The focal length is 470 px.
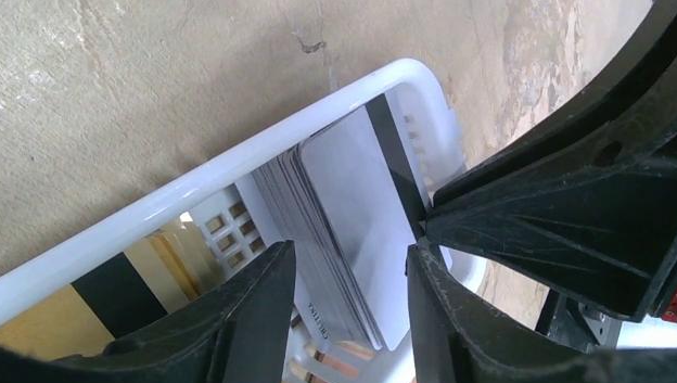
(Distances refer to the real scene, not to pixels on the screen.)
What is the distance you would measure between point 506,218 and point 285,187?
77mm

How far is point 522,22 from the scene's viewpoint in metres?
0.304

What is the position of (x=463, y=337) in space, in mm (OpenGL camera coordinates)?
(20, -24, -75)

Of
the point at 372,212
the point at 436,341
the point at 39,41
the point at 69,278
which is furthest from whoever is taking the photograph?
the point at 372,212

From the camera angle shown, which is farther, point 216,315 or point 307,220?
point 307,220

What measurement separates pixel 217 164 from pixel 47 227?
0.178 feet

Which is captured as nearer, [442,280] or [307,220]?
[442,280]

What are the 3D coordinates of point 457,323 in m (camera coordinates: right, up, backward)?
(0.021, -0.023, -0.082)

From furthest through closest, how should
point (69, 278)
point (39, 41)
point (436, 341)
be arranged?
point (39, 41), point (69, 278), point (436, 341)

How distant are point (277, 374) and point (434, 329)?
51 mm

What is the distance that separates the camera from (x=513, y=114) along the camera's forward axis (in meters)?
0.299

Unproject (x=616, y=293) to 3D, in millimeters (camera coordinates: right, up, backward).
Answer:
(94, -34, -151)

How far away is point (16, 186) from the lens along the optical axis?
0.131m

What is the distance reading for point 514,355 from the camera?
2.57 inches

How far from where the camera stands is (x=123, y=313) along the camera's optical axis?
14.3 centimetres

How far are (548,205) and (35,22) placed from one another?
0.531 ft

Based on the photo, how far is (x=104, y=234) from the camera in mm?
107

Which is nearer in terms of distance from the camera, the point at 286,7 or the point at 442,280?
the point at 442,280

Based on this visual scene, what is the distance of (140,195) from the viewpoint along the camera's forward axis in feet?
0.497

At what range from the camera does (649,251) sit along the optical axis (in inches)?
5.41

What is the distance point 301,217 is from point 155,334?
0.272 feet

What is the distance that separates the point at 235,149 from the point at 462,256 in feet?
0.396

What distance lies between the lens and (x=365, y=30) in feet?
0.692
